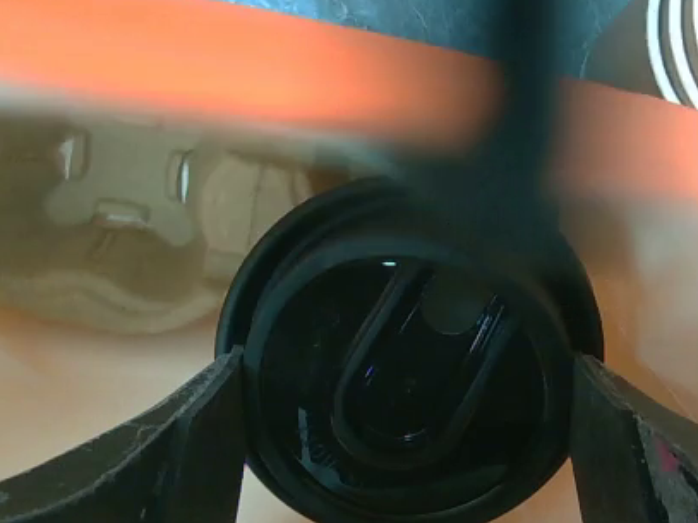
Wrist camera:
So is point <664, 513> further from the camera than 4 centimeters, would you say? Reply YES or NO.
YES
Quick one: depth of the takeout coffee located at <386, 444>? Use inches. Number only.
5.7
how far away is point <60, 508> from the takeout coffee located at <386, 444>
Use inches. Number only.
3.2
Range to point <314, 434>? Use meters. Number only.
0.146
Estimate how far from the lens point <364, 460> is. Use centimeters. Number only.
14.4
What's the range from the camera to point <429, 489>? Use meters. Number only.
0.146
